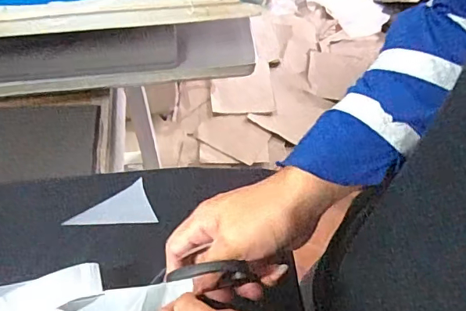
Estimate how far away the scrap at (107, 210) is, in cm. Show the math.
Edges: (63, 225), (142, 178)
Actual span ≈ 8.9 cm
Apparent span = sqrt((142 - 63)^2 + (225 - 178)^2) = 92 px
Focal length ≈ 460 px
Depth = focal length * actual span / apparent span = 460 * 8.9 / 92 = 44.5 cm
